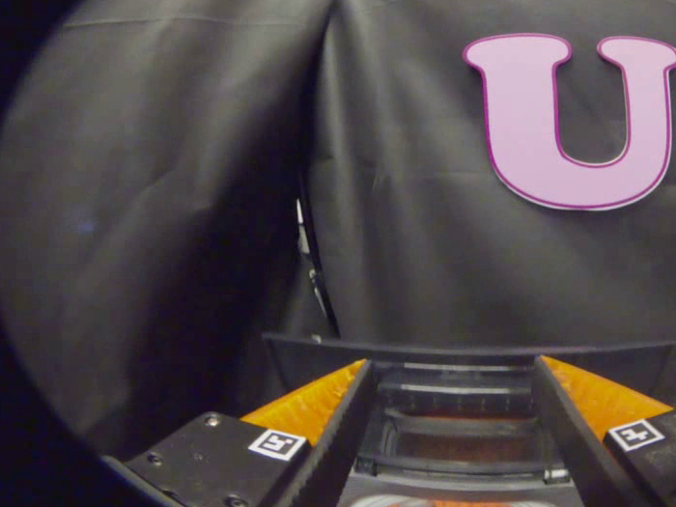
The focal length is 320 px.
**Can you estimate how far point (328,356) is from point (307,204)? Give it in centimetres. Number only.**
26.9

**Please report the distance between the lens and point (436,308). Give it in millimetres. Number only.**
488

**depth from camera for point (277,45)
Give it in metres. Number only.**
0.313

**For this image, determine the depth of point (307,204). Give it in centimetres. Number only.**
44.8

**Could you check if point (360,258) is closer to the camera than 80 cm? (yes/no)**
Yes.

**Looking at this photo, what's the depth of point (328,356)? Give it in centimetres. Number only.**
24.4

